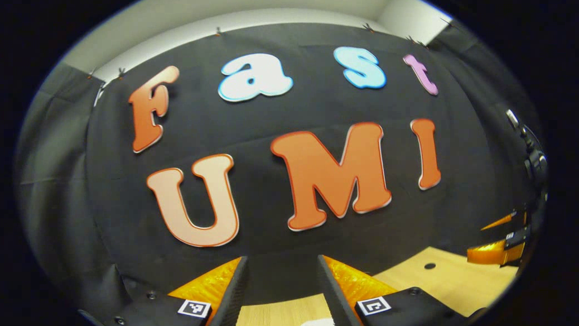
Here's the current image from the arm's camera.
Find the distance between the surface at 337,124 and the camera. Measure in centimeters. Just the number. 47.4
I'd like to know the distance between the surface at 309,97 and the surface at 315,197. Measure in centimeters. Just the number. 31.5
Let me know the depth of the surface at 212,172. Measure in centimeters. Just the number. 43.9
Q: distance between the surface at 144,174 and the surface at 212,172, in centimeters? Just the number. 25.9
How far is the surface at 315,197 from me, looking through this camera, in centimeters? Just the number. 44.4
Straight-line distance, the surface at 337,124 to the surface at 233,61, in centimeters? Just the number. 39.7
